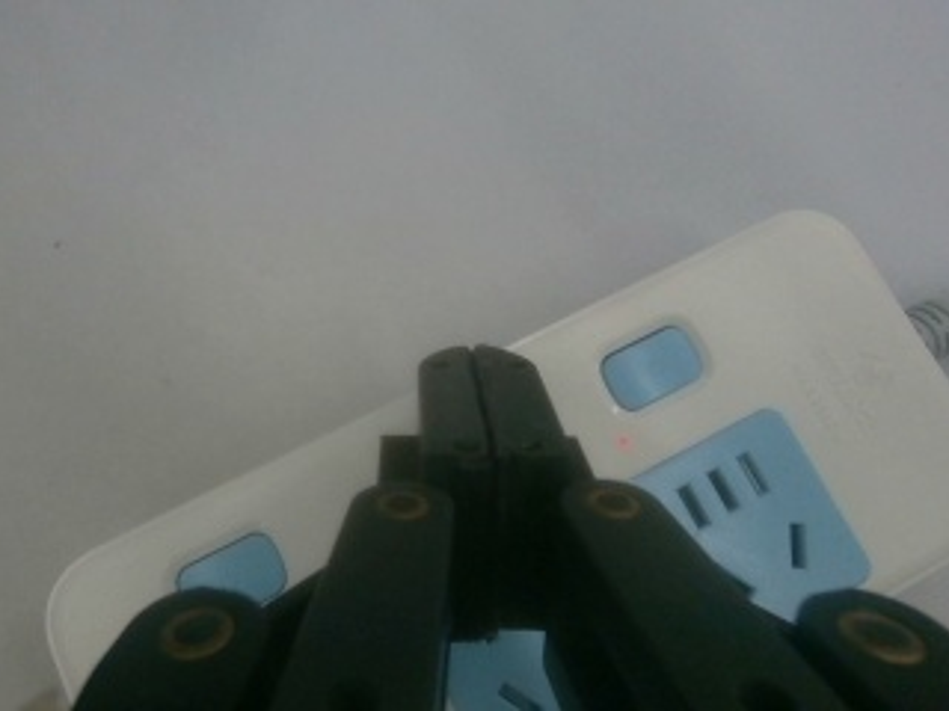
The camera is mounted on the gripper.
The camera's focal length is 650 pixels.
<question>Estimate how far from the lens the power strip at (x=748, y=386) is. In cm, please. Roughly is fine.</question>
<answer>12 cm</answer>
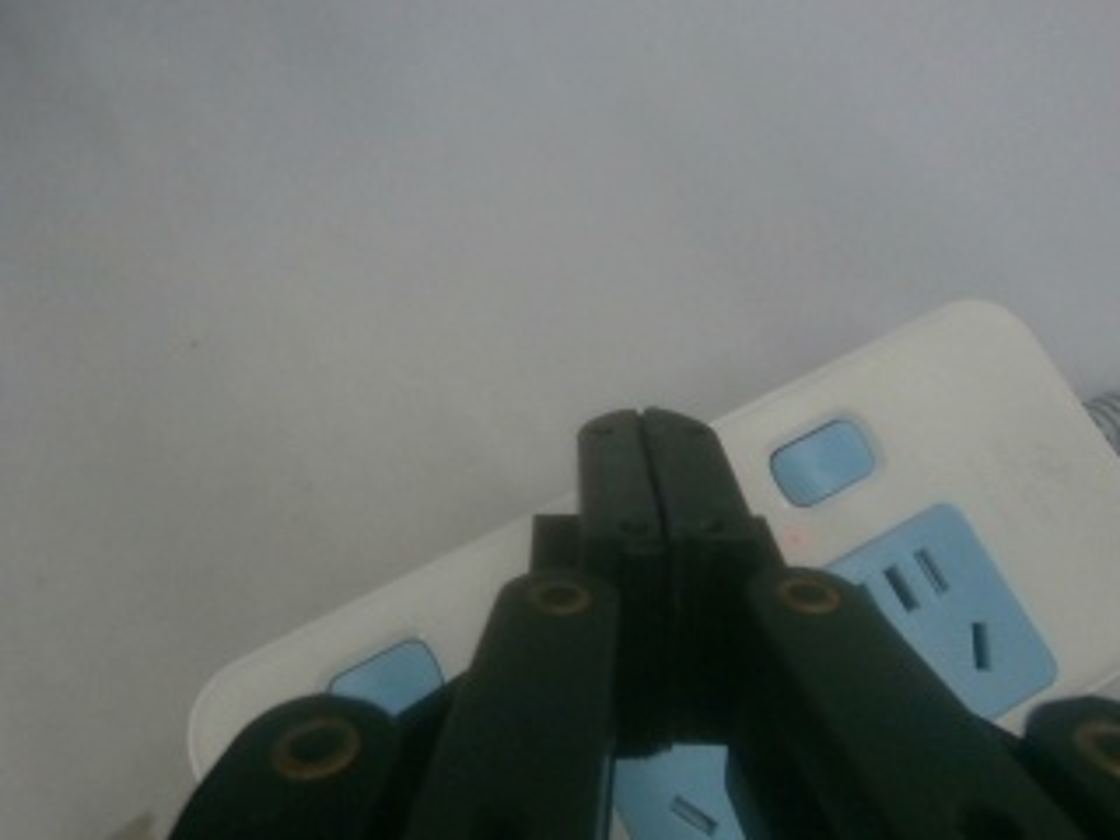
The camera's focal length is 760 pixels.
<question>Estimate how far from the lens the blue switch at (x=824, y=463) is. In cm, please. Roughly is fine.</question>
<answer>14 cm</answer>
